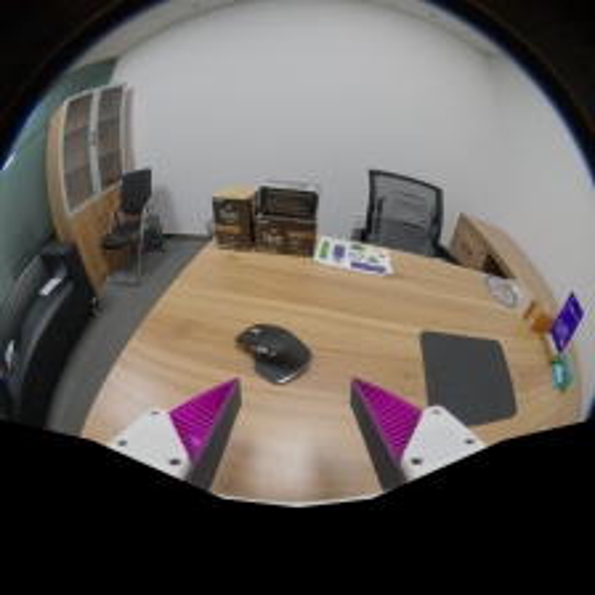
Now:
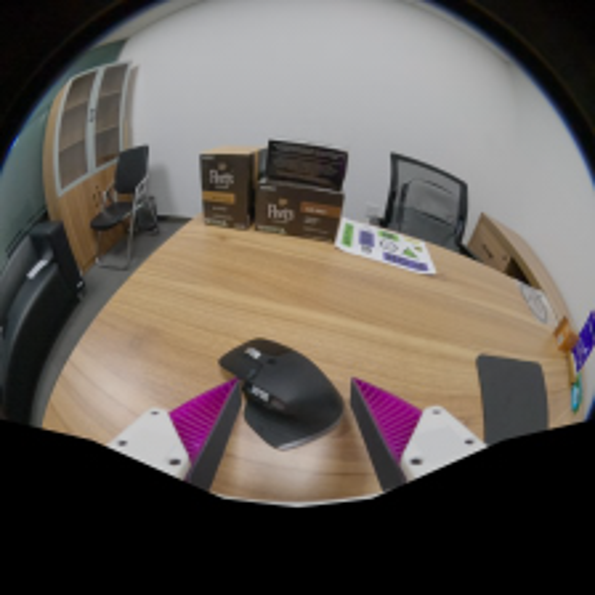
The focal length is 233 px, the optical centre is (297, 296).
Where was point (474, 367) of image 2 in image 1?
[417, 340]
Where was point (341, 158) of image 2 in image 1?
[312, 196]
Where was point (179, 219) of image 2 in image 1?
[183, 236]
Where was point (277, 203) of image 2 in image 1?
[270, 231]
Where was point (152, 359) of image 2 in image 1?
[194, 338]
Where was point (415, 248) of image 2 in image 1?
[379, 255]
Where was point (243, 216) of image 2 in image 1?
[246, 241]
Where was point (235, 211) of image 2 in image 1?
[240, 238]
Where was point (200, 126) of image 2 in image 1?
[198, 149]
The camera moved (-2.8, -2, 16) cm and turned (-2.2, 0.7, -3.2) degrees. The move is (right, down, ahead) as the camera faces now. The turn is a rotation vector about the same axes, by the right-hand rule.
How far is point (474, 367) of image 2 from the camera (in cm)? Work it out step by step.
Same point in image 1: (417, 340)
Lens distortion: too large to triangulate
Depth by eye ≈ 24.3 cm
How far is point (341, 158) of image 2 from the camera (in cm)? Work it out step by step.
Same point in image 1: (312, 196)
Lens distortion: too large to triangulate
Depth by eye ≈ 31.1 cm
